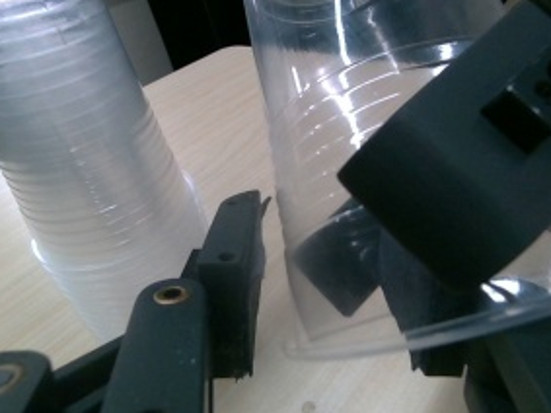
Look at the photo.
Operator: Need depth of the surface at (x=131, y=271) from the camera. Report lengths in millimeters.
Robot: 165 millimeters, roughly.
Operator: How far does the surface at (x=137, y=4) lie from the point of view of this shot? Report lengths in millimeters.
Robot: Close to 1848 millimeters.
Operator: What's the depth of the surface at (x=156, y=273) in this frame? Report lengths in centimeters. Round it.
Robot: About 17 centimeters from the camera.
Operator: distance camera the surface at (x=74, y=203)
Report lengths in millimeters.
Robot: I'd say 148 millimeters.
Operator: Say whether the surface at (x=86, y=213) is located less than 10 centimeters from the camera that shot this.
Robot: no
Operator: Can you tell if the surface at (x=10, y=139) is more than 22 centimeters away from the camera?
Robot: no
